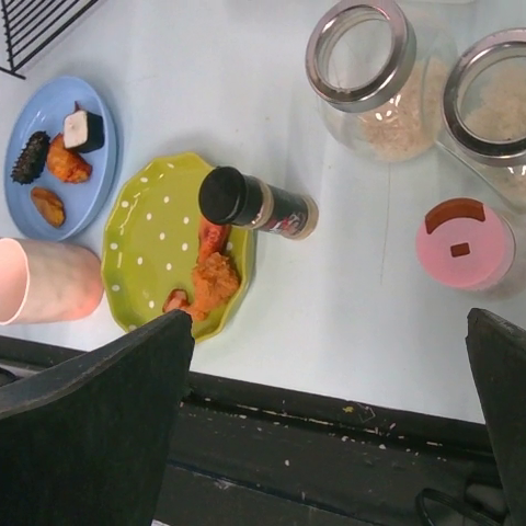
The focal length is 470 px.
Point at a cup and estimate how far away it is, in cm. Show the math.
Position in the image: (41, 287)
Edges: (41, 241), (41, 322)
Apparent size = 322 − 241 = 81 px
Physical size ≈ 8.3 cm
Distance from the camera = focal length × physical size ÷ apparent size = 470 × 8.3 ÷ 81 = 48.2 cm
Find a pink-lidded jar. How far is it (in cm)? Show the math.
Position in the image: (476, 243)
Edges: (462, 289), (493, 211)
Apparent size = √((493 − 462)² + (289 − 211)²) = 84 px
Physical size ≈ 4.3 cm
Distance from the camera = focal length × physical size ÷ apparent size = 470 × 4.3 ÷ 84 = 24.1 cm
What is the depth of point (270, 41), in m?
0.444
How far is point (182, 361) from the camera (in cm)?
13.8
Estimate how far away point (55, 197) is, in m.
0.565
